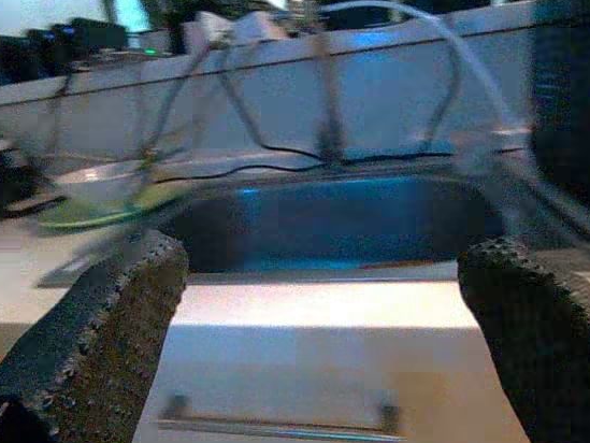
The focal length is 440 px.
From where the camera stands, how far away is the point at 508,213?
479 mm

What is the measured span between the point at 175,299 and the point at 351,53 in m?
0.700

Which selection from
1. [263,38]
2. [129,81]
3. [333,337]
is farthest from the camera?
[129,81]

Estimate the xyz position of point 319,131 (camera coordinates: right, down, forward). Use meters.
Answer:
(0.046, -0.164, 0.785)

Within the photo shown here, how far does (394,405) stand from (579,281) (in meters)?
0.270

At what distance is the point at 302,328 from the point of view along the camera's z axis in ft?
1.027

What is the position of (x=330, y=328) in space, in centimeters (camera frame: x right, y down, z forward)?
(2.5, 7.5, 30.8)

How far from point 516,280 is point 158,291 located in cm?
6.9

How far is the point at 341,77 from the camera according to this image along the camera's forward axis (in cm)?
74.2

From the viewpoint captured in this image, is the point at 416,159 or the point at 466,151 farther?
the point at 416,159

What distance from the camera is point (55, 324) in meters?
0.065

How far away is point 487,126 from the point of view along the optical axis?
2.037 ft

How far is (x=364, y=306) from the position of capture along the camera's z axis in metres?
0.325

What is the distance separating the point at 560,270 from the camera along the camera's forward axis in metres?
0.077

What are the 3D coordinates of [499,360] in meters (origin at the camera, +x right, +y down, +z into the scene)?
(0.042, 0.029, 0.089)

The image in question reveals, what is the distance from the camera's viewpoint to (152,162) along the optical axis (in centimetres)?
67.6

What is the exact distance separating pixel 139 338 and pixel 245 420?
31.0 centimetres

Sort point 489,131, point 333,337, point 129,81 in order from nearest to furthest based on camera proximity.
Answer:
1. point 333,337
2. point 489,131
3. point 129,81

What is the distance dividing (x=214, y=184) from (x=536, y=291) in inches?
29.89

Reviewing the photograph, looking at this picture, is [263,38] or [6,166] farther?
[6,166]

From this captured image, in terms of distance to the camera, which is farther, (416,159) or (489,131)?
(416,159)

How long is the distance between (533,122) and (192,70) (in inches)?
22.39

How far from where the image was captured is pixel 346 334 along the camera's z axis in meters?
0.304
